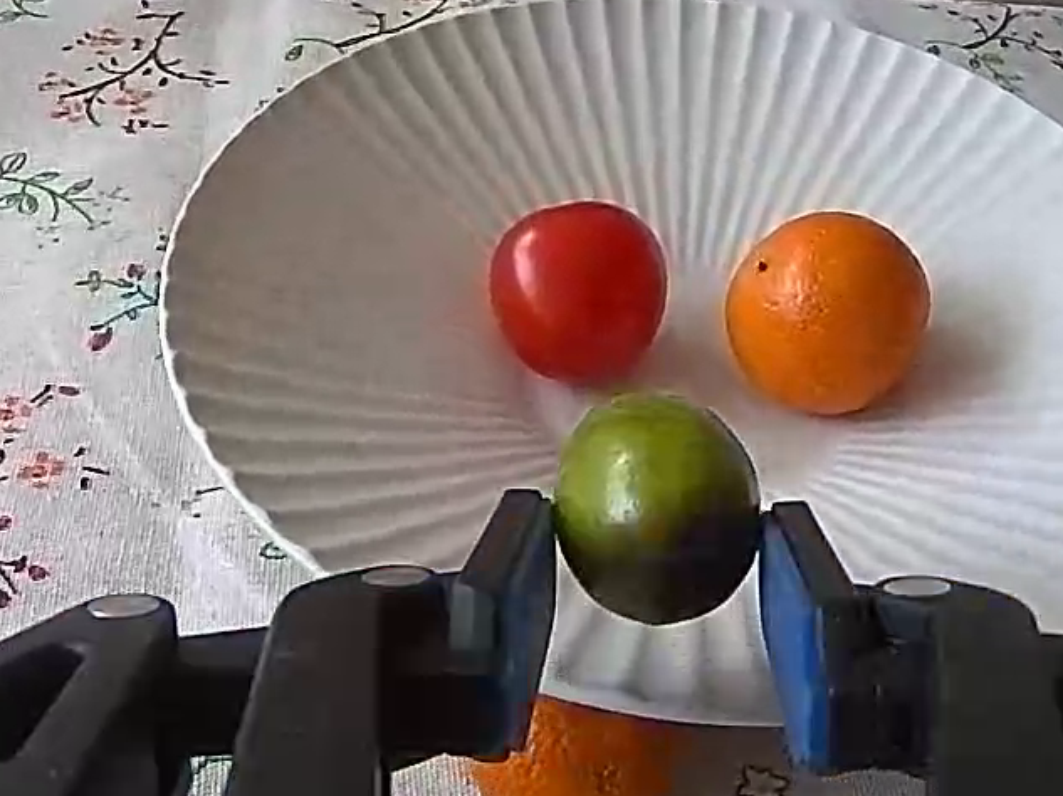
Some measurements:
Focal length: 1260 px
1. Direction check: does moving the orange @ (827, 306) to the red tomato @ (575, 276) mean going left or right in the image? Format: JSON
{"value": "left"}
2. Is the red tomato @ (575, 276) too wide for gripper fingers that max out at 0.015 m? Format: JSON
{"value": true}
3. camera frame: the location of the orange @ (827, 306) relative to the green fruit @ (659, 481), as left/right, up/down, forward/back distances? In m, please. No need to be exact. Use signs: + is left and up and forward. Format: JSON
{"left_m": -0.03, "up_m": 0.02, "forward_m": 0.09}
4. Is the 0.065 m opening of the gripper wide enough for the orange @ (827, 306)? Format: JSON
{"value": true}
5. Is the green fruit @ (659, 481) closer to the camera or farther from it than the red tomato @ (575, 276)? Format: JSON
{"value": "closer"}
